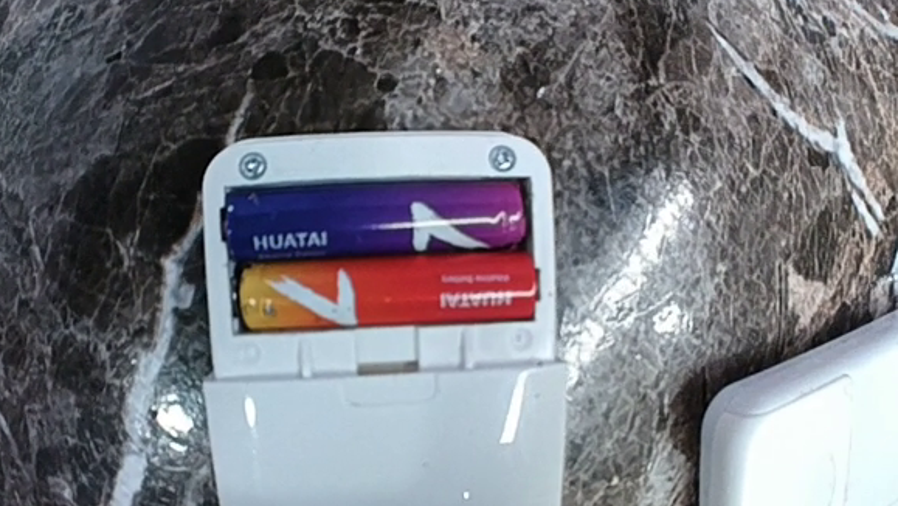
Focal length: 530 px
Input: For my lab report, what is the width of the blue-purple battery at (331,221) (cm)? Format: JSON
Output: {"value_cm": 1.0}
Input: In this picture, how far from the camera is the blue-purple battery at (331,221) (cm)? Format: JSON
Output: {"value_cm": 7.3}
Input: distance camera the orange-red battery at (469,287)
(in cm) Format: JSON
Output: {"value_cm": 7.4}
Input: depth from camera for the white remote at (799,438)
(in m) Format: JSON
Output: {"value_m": 0.081}
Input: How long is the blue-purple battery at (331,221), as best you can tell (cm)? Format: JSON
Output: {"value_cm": 4.3}
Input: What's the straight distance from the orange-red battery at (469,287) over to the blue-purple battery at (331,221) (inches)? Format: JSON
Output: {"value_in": 0.8}
